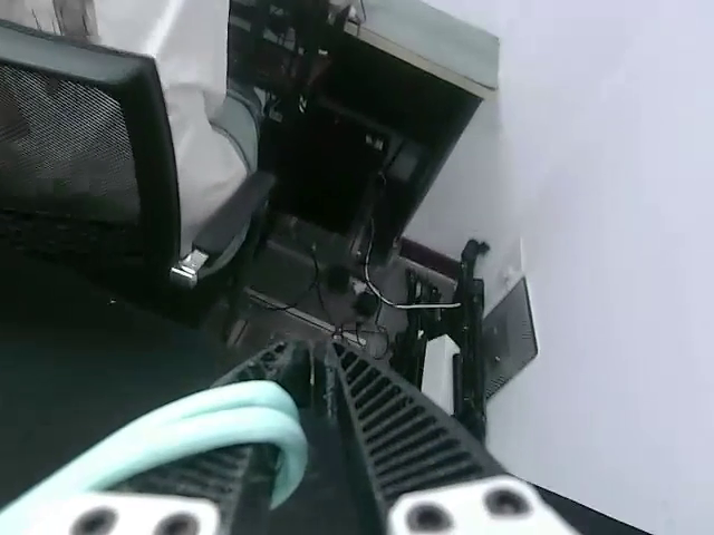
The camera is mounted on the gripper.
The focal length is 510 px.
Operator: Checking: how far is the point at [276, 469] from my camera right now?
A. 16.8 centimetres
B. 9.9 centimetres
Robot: B
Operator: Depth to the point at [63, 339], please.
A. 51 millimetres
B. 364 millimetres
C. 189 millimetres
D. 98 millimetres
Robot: B
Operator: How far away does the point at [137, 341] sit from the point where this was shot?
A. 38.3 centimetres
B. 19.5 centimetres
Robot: A
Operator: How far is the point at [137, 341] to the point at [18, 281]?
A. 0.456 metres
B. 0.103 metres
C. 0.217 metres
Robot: B
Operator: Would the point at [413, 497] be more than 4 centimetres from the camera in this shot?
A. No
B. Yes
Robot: B
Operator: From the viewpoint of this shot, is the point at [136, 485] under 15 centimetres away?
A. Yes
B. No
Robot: A
